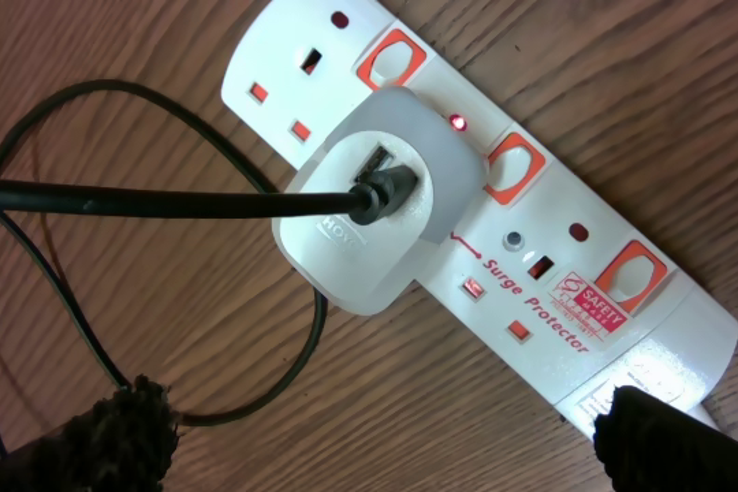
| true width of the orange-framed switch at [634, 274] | 2 cm |
